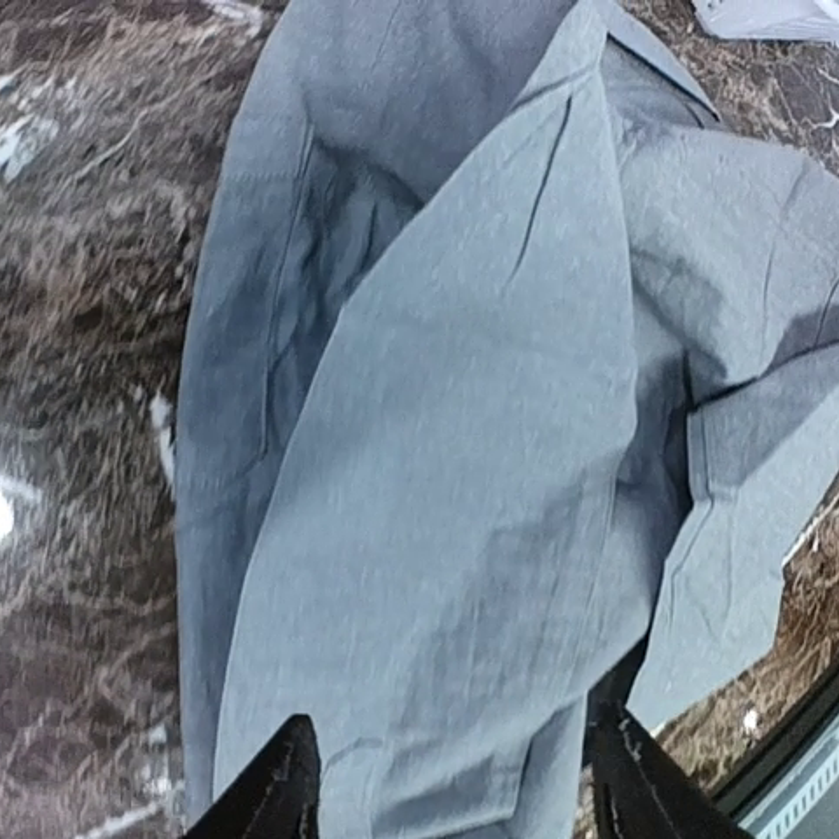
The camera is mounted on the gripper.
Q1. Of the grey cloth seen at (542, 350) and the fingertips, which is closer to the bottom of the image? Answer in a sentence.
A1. The fingertips are closer to the bottom edge than the grey cloth seen at (542, 350).

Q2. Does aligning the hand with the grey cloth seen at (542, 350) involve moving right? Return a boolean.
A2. True

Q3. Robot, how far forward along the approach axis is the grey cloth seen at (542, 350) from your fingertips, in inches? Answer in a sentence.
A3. The axial distance from the jaws to the grey cloth seen at (542, 350) is 4.6 inches.

